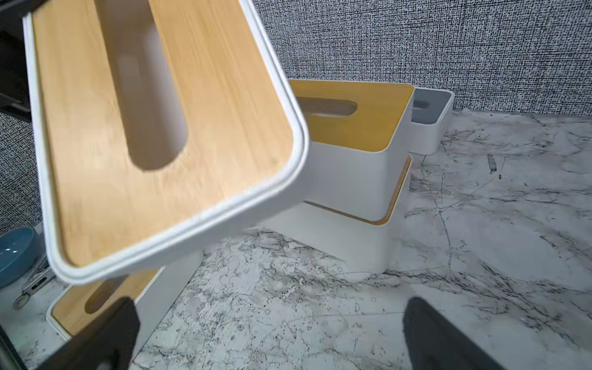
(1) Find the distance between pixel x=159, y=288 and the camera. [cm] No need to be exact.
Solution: 38
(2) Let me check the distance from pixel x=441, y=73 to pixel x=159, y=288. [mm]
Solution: 656
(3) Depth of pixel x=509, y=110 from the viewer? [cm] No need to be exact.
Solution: 60
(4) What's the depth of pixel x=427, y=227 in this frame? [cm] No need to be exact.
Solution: 43
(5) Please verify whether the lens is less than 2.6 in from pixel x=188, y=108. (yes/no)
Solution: No
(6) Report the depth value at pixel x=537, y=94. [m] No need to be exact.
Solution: 0.56
